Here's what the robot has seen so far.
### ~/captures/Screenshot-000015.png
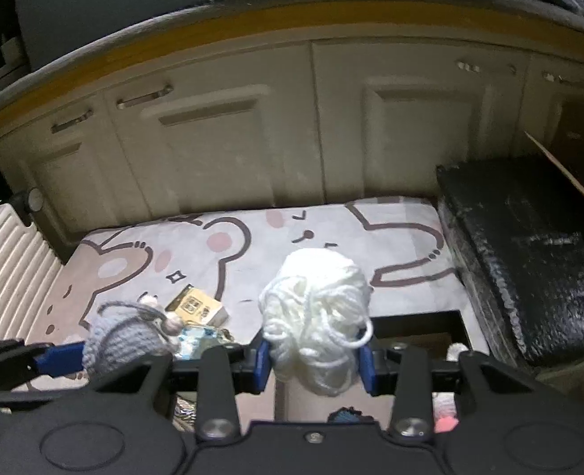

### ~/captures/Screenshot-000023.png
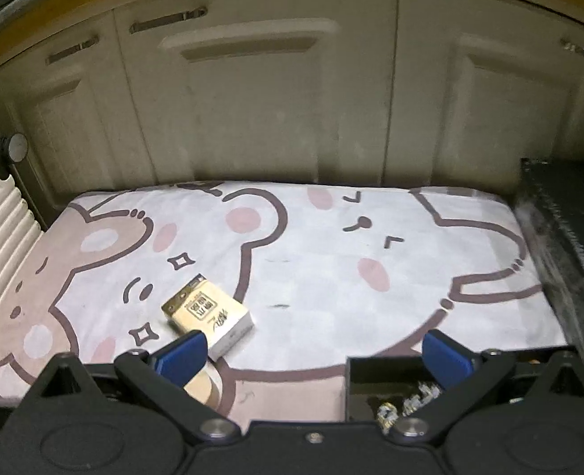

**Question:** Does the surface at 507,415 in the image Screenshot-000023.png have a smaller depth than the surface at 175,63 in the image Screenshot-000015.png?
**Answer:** Yes

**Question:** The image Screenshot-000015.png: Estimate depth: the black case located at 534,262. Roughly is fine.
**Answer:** ~0.33m

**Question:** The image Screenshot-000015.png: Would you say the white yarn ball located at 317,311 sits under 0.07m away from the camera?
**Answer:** No

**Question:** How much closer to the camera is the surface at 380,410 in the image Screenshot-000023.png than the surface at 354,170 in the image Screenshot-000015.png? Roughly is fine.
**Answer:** 0.35m

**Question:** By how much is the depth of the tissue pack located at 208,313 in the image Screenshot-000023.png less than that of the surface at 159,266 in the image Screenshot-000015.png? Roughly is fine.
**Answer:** 0.25m

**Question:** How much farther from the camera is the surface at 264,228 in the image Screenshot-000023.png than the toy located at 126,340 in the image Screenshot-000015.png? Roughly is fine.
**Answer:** 0.25m

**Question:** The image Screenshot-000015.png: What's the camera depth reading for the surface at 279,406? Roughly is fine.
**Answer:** ~0.31m

